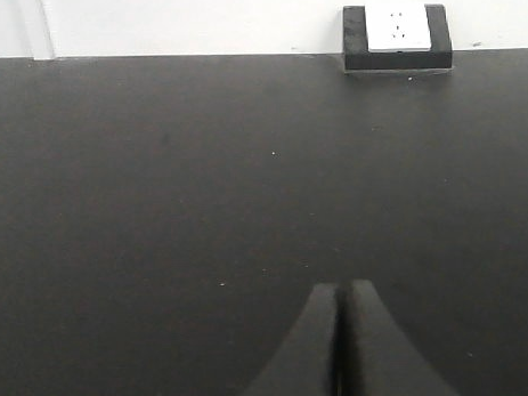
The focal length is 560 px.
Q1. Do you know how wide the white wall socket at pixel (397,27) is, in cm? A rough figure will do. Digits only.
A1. 9

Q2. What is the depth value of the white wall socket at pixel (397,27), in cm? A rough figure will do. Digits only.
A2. 78

